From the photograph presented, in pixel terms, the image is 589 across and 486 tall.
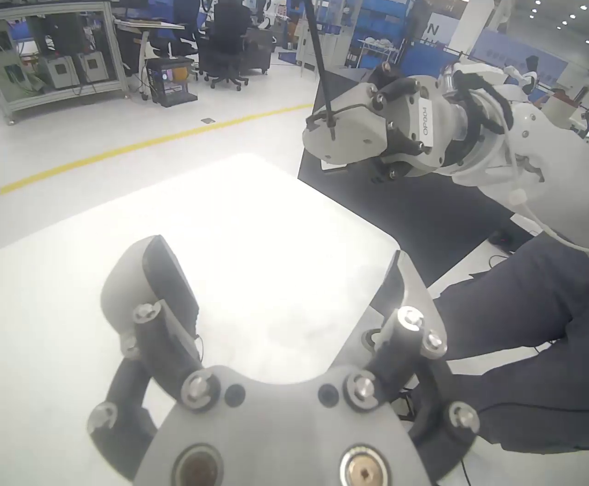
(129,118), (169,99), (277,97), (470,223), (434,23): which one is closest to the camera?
(470,223)

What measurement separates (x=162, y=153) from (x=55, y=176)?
77.6cm

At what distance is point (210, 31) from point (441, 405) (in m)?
4.556

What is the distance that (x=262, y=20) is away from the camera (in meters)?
3.611

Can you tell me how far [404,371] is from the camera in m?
0.068

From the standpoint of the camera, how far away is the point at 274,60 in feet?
16.707

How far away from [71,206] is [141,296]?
1847 mm

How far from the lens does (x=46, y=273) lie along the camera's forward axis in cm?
37.0

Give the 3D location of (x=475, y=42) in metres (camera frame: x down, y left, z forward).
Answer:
(-4.299, -4.056, 4.148)

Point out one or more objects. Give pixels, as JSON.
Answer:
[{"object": "strip", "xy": [322, 69]}]

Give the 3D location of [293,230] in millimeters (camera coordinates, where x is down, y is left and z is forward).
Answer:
(-30, -18, 546)

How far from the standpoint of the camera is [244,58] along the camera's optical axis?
3288mm

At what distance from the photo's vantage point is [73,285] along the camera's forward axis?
14.43 inches

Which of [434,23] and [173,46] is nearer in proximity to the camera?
[173,46]

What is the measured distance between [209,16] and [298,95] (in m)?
1.935

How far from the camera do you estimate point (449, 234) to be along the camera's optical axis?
26.29 inches

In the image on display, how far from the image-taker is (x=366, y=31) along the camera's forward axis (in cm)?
497.1

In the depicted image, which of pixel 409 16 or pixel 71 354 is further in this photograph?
pixel 409 16
